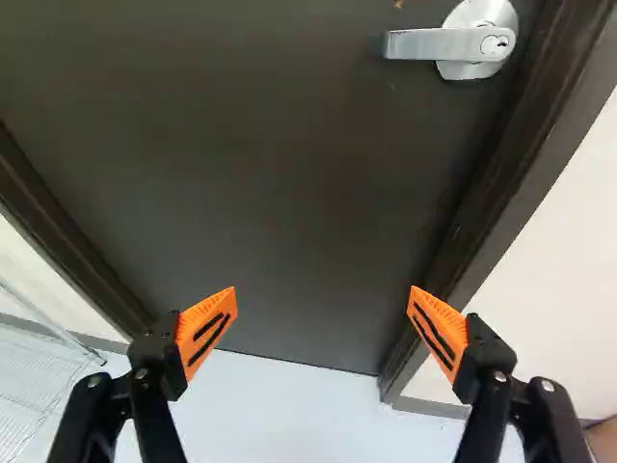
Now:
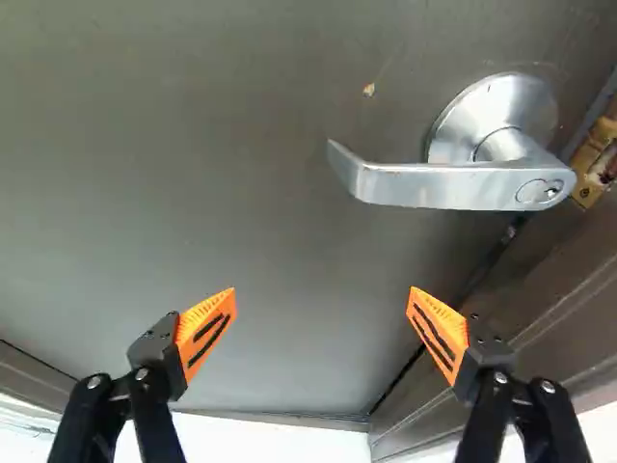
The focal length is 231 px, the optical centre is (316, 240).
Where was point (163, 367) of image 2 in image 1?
on the gripper
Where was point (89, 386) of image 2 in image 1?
on the gripper
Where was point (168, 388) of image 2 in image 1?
on the gripper
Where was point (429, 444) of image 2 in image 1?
hidden
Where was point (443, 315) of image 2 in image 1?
on the gripper
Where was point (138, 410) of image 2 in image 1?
on the gripper
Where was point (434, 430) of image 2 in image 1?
hidden
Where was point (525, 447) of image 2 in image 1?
on the gripper
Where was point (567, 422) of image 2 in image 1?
on the gripper
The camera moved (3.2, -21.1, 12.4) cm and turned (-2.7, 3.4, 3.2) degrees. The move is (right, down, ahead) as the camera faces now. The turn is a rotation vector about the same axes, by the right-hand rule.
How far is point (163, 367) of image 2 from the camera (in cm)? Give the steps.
Match in image 1: it moves with the camera, so can't triangulate
Depth by eye ≈ 10.9 cm
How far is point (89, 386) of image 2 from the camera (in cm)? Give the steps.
Match in image 1: it moves with the camera, so can't triangulate
Depth by eye ≈ 9.7 cm
